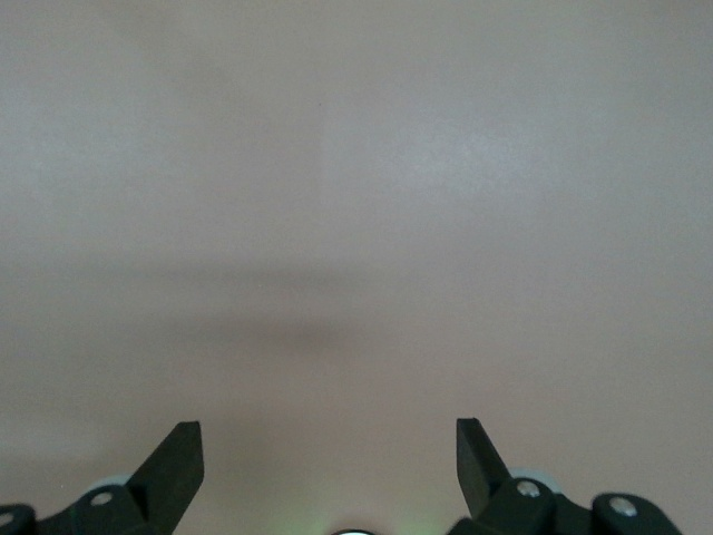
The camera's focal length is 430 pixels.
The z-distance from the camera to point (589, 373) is sixty-four centimetres.
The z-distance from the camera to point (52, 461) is seventy-one centimetres.
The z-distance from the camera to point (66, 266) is sixty-six centimetres.
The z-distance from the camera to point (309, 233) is sixty-three centimetres.
